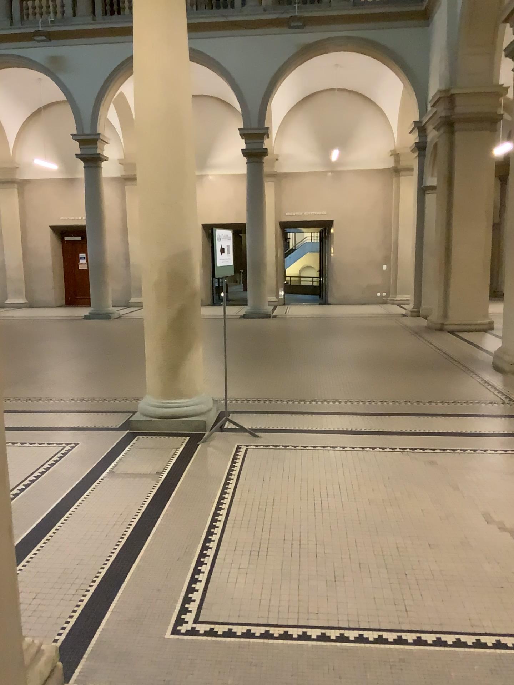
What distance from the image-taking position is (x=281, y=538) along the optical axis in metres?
3.19

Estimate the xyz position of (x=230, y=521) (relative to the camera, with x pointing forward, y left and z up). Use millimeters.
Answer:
(3387, 153, -1114)

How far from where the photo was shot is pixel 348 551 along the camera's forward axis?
3.03 m

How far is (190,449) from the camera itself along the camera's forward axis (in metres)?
4.66

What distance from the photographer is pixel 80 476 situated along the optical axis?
4074 millimetres

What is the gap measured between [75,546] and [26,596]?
0.48 meters

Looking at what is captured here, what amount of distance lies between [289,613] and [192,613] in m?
0.43

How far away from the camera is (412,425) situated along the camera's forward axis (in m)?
5.00

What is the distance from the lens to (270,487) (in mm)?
3893

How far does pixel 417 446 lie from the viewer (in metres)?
4.59

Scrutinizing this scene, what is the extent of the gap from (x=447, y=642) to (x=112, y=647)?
1363 mm

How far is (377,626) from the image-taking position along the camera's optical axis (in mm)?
2412

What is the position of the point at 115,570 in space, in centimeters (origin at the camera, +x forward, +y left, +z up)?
(288, 71, -119)

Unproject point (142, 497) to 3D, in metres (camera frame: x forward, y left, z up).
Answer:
(3.73, 0.75, -1.07)

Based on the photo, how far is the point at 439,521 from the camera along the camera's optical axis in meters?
3.34
